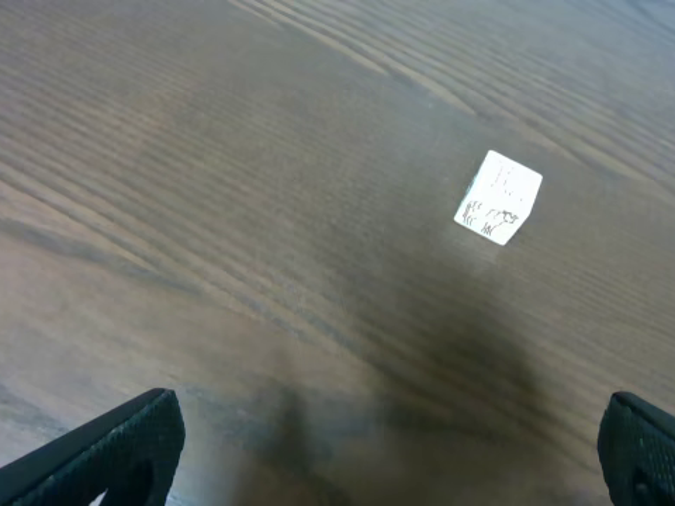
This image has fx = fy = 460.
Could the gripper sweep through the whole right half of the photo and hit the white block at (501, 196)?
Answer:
yes
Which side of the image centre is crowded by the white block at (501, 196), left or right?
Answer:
right
